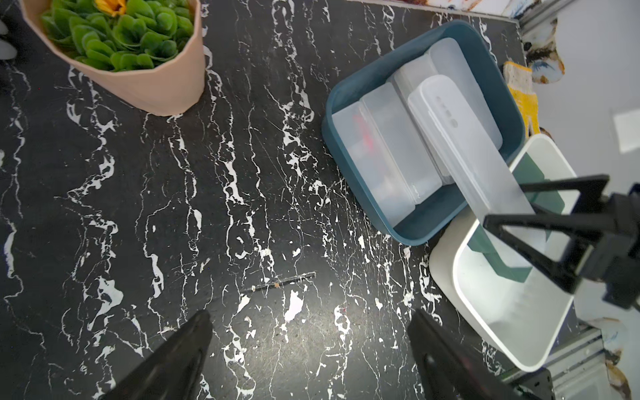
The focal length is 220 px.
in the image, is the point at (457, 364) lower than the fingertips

yes

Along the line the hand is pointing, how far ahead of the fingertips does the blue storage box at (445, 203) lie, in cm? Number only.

25.3

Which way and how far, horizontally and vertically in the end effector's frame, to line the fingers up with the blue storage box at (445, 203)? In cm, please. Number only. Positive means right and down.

21.4, 8.6

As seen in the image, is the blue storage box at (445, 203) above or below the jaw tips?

above

